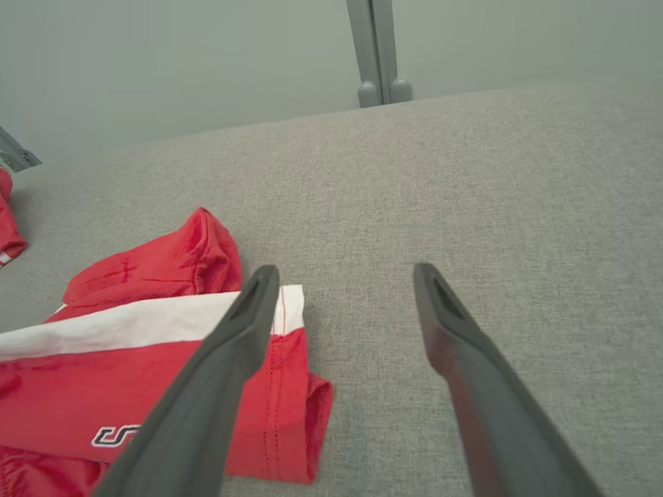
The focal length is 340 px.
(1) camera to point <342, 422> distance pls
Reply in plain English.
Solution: Approximately 17.3 cm.
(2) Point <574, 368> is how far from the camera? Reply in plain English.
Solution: About 16.4 cm.
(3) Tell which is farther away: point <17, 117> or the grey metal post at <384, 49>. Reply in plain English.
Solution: Looks like point <17, 117>.
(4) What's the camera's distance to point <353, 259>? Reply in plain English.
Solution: 23.1 cm, roughly.
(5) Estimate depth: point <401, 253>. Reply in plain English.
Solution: Roughly 22.5 cm from the viewpoint.
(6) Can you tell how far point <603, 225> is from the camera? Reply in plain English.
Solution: About 20.7 cm.
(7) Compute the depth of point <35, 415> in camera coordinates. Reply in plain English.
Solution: It's about 16.9 cm away.
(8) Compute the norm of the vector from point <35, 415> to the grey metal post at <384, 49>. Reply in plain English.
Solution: That's roughly 68.7 cm.
